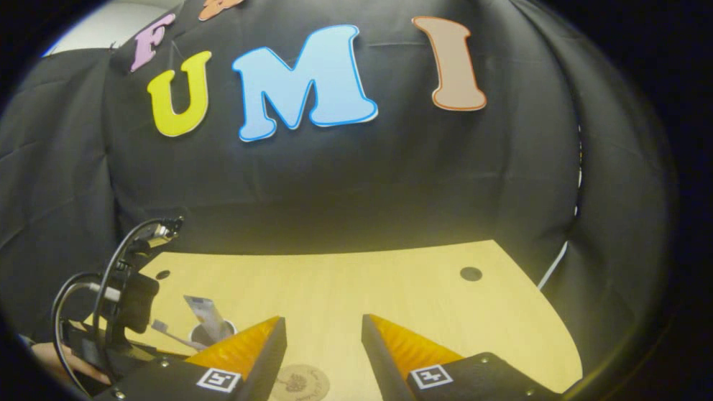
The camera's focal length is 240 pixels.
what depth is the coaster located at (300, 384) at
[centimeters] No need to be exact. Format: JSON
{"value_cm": 23}
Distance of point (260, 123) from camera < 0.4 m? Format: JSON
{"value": false}
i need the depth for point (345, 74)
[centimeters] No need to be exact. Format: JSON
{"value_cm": 46}
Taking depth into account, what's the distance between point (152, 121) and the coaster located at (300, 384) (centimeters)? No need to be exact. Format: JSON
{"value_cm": 95}
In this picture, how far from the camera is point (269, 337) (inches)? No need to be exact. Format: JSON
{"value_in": 4}
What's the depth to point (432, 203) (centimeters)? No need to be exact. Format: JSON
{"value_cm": 57}
